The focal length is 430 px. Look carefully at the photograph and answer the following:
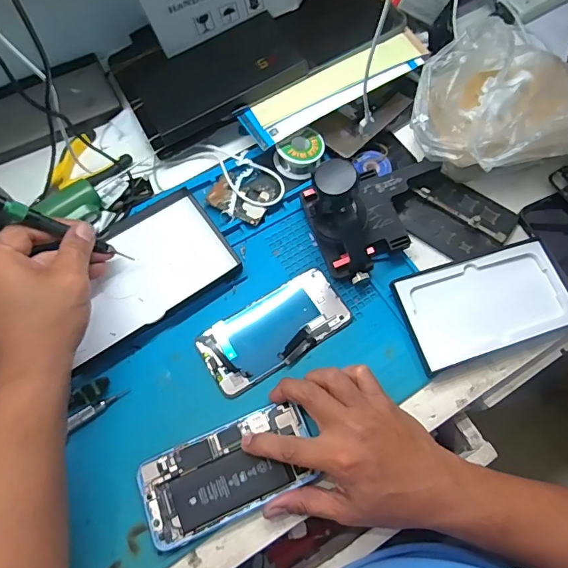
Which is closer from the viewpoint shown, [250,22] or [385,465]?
[385,465]

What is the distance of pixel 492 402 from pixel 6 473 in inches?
16.09

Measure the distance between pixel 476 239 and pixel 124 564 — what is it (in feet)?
1.47

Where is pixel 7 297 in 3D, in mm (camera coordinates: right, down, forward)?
(-195, 10, 321)

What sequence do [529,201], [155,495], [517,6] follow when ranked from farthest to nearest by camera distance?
[517,6], [529,201], [155,495]

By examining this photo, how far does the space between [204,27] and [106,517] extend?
0.51 m

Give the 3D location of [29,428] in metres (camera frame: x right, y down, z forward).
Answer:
(-0.175, 0.100, 0.312)

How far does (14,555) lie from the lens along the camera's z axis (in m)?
0.29

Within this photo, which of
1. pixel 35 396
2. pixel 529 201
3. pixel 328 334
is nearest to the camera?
pixel 35 396

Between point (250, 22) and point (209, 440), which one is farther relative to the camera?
point (250, 22)

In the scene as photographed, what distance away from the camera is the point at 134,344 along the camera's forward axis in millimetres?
429

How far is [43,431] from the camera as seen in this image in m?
0.32

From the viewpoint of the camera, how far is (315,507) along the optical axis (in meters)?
0.35

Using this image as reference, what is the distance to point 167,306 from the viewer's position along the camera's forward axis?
43.7 cm

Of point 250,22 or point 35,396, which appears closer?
point 35,396

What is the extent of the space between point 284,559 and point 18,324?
1.113ft

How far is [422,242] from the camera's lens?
45.8 centimetres

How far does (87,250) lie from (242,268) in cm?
14.1

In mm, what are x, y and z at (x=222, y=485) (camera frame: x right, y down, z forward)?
(-51, 173, 373)

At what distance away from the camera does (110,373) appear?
41.6 centimetres

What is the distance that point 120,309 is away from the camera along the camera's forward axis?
0.43 metres

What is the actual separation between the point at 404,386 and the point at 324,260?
149 millimetres

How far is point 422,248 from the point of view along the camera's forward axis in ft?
1.51
